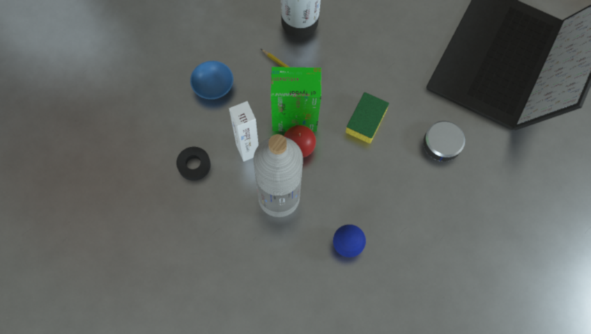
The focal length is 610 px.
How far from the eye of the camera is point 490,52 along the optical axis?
1.418 m

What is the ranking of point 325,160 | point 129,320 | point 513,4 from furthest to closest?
point 513,4 → point 325,160 → point 129,320

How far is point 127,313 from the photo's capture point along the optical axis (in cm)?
121.8

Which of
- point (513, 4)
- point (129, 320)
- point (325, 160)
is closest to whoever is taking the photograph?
point (129, 320)

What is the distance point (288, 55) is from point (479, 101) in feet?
1.458

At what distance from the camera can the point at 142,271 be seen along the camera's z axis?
1.247 metres

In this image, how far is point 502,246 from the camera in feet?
4.191

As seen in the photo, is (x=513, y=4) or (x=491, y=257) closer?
(x=491, y=257)

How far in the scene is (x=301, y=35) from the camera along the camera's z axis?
1.431m

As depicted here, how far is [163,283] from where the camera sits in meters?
1.239

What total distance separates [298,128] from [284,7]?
28.2 centimetres

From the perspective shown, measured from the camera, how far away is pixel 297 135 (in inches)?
50.51

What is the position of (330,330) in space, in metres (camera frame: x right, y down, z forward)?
(0.070, 0.324, 1.214)

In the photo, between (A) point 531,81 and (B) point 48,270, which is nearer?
(B) point 48,270

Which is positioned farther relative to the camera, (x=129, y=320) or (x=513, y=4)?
(x=513, y=4)

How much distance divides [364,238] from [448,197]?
21.9 cm

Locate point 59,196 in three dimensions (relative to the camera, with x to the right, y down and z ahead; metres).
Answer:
(-0.499, 0.063, 1.296)

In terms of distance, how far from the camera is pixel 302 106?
4.047ft

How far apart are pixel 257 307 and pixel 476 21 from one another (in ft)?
2.725

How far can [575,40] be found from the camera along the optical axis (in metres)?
1.338

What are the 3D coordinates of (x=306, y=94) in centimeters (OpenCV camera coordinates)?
(2.1, -14.2, 119.3)

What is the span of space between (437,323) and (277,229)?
0.373 metres

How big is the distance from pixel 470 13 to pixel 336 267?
68.9 centimetres
